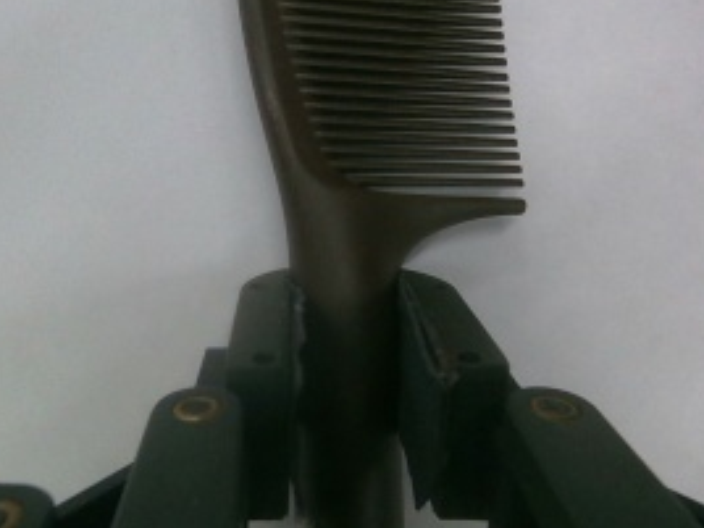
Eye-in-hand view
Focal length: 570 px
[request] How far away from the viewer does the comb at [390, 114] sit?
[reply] Roughly 9.3 centimeters from the viewpoint.
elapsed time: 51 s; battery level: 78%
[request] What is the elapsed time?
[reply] The elapsed time is 51 seconds.
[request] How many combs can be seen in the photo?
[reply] There is one comb in the photo.
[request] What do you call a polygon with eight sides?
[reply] An octagon
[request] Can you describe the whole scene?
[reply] A dark gripper reaches in from the bottom of the view, with its two jaws on either side of a comb's handle. The comb is dark brown or black, and its teeth point to the right. Behind everything is a plain, light greyish surface.
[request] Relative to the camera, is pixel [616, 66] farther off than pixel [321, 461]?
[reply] yep
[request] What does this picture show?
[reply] It shows a dark comb held by its handle between the two jaws of a gripper, against a plain pale background.
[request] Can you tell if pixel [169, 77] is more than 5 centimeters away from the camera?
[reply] yep
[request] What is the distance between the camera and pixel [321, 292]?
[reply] It's 8.7 centimeters away.
